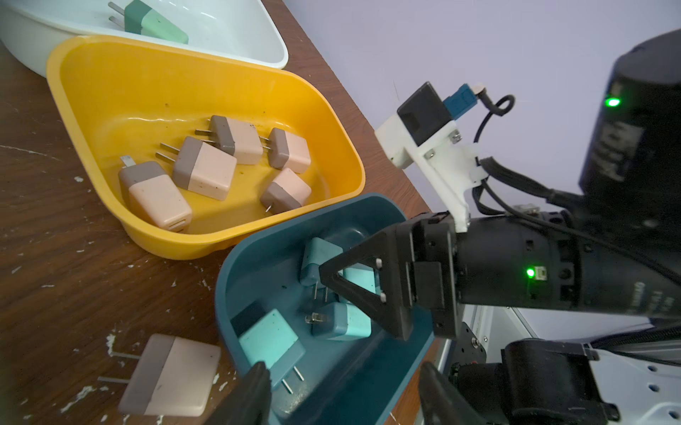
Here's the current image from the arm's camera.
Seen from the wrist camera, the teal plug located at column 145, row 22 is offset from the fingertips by 18.2 centimeters to the left.
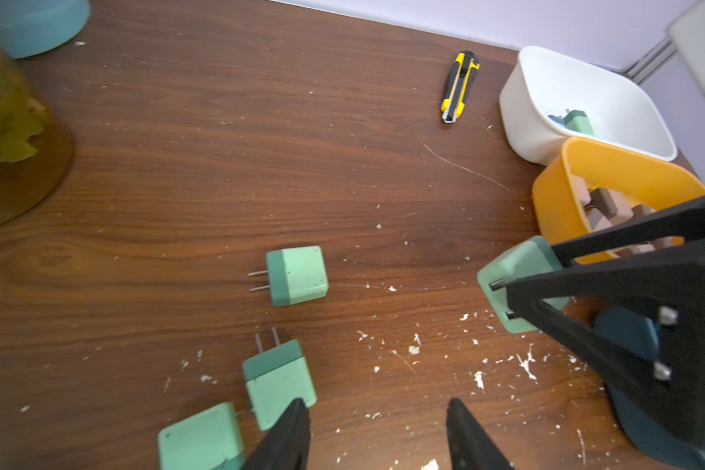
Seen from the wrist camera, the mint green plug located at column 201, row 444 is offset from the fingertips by 10.7 centimeters to the left.
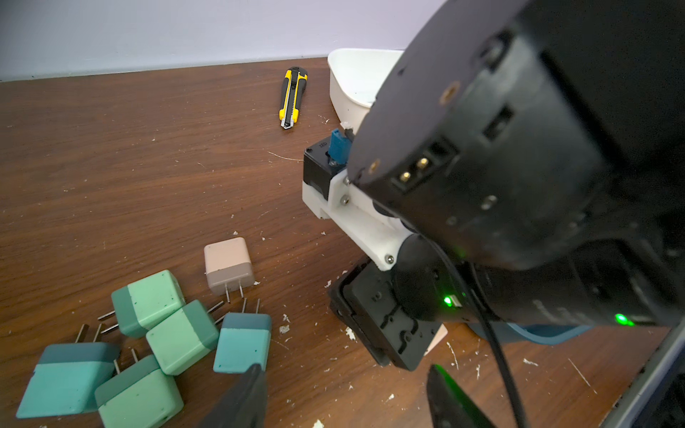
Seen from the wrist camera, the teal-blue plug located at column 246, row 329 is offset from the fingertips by 8.6 centimeters to the left.
